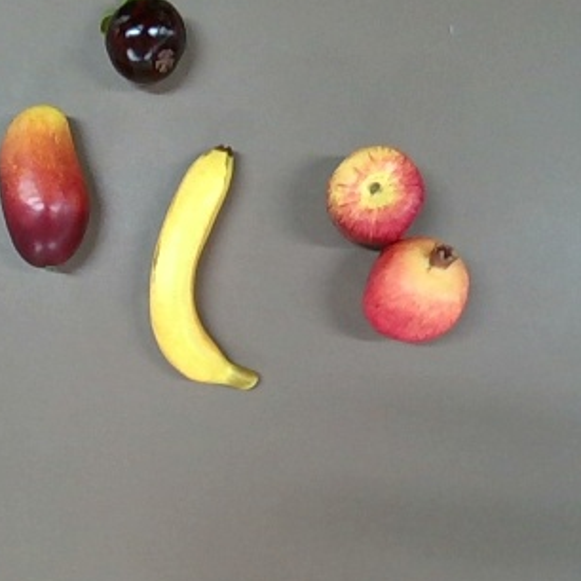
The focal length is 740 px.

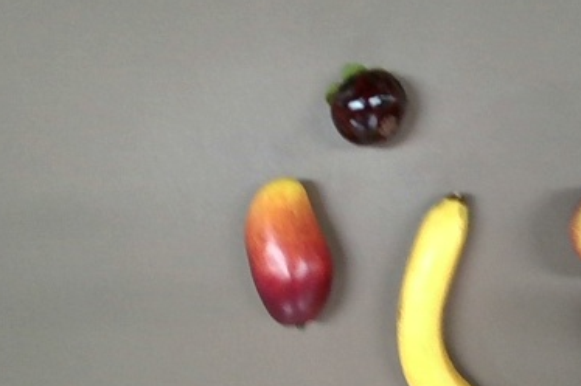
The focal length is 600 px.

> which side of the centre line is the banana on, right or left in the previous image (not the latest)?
Left
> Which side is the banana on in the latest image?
Right
